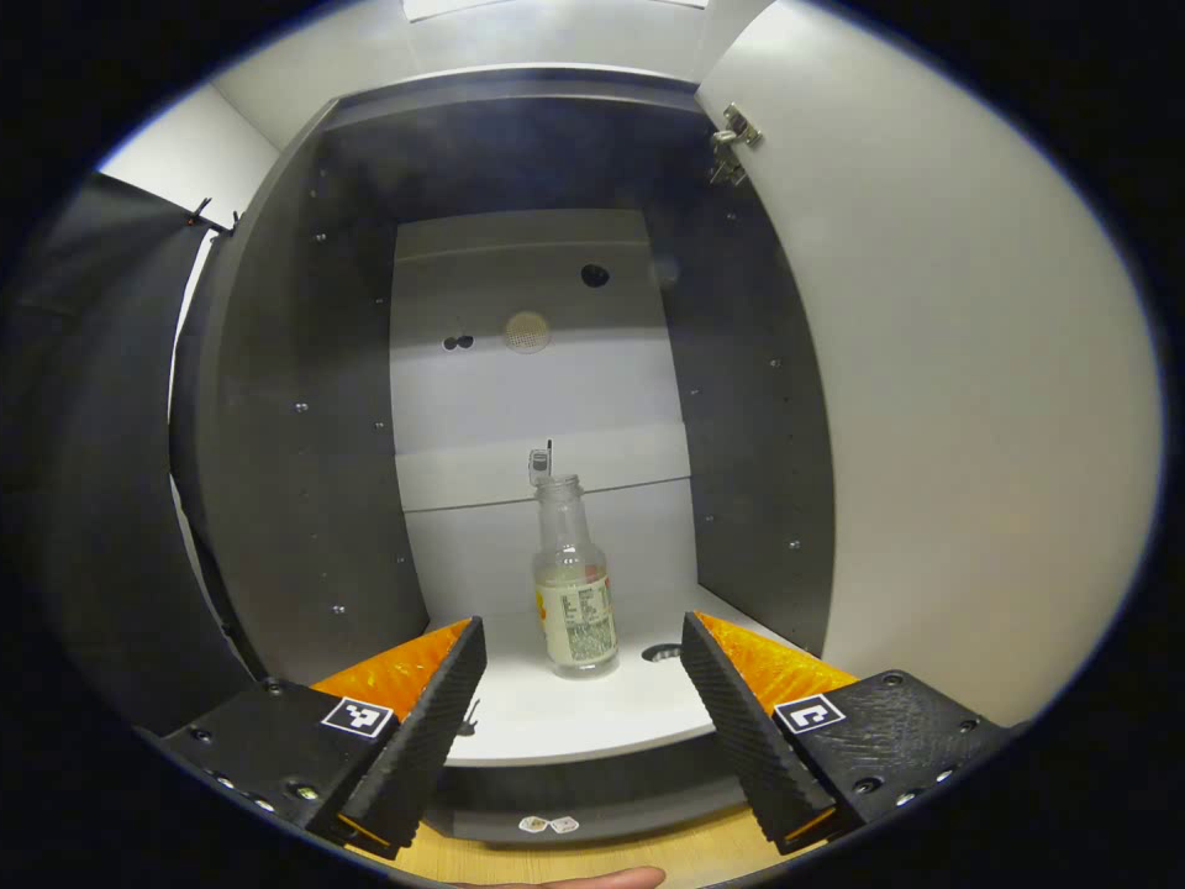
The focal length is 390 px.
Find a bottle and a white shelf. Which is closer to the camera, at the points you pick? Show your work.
Bottle: at (573, 580), depth ≈ 28.0 cm
White shelf: at (570, 722), depth ≈ 21.1 cm
Depths: 21.1 < 28.0
Closer: white shelf
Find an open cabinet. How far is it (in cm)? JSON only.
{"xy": [299, 408], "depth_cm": 21.4}
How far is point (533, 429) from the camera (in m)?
0.424
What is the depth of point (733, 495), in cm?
35.3
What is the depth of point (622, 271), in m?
0.461
